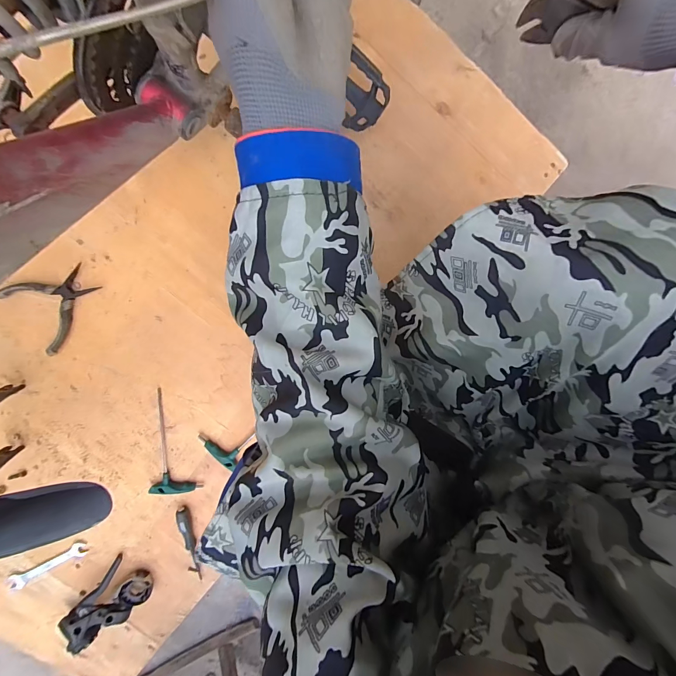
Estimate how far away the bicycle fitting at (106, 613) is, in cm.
59.3
